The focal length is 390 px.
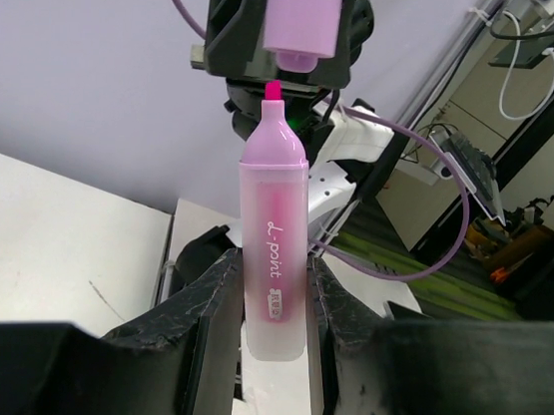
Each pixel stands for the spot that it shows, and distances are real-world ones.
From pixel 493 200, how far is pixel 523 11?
0.291 metres

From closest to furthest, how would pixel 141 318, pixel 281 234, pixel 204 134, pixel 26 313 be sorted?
pixel 141 318 < pixel 281 234 < pixel 26 313 < pixel 204 134

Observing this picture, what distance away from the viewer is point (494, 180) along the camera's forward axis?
2.697ft

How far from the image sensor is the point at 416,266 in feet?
10.776

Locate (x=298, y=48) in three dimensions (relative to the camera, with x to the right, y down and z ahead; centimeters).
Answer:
(0.7, -5.0, 12.6)

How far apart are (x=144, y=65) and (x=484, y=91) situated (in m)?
3.349

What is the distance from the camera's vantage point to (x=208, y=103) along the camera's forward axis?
674 millimetres

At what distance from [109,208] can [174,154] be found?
147 millimetres

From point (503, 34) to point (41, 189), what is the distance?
746 millimetres

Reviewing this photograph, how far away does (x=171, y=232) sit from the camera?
0.693 metres

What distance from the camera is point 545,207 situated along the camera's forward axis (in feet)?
10.915

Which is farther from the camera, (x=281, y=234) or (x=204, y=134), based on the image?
(x=204, y=134)

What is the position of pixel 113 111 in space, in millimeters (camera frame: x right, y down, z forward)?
(-272, -160, 664)

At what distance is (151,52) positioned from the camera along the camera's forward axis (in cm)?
62.3

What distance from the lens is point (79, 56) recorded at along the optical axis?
61.5 cm

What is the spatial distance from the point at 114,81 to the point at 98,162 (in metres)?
0.152

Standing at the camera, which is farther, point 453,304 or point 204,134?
point 453,304

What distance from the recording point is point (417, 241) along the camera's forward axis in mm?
3397

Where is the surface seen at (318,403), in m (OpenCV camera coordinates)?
(0.009, 0.042, 0.082)

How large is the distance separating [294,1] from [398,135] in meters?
0.430

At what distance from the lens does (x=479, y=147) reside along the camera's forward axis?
123.79 inches

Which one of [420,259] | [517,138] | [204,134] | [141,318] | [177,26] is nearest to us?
[141,318]

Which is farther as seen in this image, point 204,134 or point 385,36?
point 204,134
